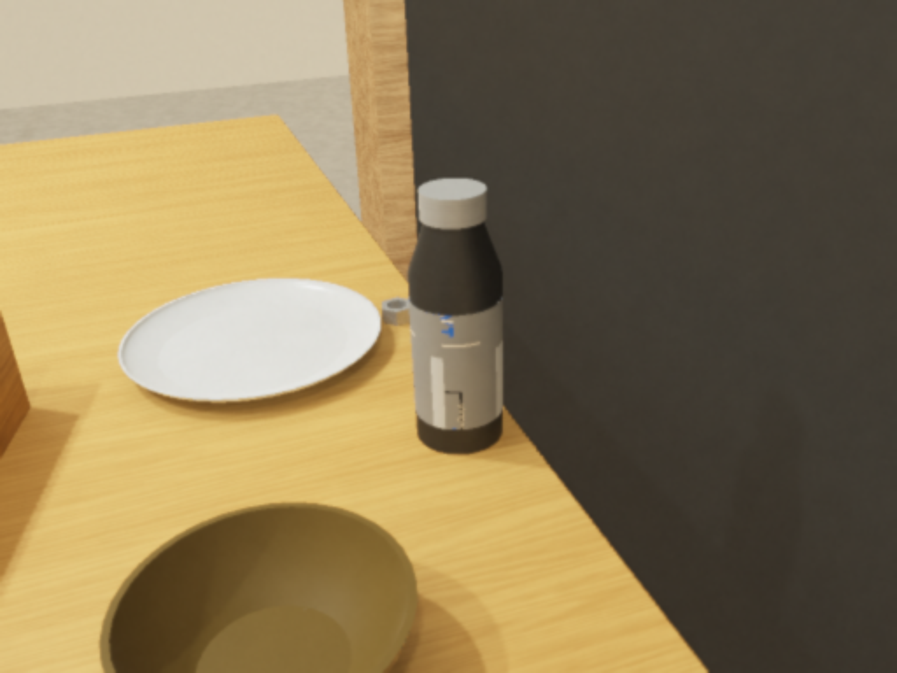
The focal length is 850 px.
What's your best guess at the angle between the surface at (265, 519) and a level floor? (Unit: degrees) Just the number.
71
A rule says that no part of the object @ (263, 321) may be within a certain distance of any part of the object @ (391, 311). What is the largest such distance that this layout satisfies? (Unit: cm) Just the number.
0.5
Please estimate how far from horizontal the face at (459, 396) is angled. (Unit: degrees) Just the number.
90
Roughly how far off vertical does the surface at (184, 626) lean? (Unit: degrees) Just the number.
46
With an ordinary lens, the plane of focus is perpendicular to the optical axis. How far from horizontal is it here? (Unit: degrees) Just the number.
62
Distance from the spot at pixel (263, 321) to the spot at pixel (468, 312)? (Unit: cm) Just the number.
20.8
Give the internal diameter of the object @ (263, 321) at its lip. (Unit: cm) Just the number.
15.1
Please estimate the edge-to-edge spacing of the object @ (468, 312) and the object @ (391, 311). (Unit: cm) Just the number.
10.1
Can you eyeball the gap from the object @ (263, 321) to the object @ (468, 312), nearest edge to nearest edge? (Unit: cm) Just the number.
5.5
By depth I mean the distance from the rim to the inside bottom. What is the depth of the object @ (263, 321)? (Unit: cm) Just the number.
1.0
